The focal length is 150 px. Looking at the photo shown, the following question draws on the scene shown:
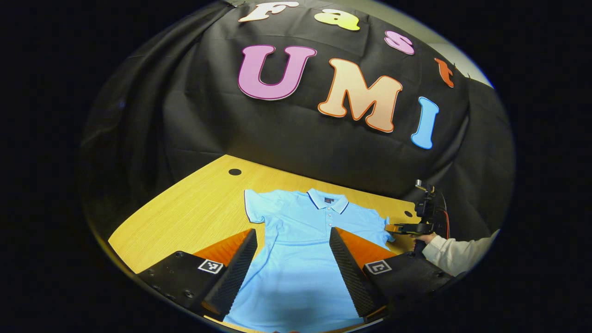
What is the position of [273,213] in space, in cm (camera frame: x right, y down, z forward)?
(-6.6, 13.8, 40.0)

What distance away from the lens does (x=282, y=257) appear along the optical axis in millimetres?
271

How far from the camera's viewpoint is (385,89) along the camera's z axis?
1.409 ft

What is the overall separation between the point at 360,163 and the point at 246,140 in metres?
0.50

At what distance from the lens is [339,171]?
24.59 inches

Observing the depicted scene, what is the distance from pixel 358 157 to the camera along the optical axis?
57.9 cm

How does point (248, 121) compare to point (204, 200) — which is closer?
point (204, 200)

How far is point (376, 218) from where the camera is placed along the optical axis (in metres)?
0.46

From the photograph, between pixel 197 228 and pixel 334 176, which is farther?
pixel 334 176

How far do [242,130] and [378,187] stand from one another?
0.69 m

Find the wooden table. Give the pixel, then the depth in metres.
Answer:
[194,218], 0.296 metres

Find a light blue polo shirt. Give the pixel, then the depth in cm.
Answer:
(301, 241), 32.4 cm

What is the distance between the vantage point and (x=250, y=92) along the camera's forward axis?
1.634 feet

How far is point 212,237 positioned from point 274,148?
454 millimetres

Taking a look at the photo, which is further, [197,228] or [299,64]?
[299,64]

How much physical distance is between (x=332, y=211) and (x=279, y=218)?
0.17m

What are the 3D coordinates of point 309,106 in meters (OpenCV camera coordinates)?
(0.050, -0.273, 0.510)

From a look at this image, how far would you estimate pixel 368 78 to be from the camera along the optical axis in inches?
16.80

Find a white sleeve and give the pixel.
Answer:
(455, 256)

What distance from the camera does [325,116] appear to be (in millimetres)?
520
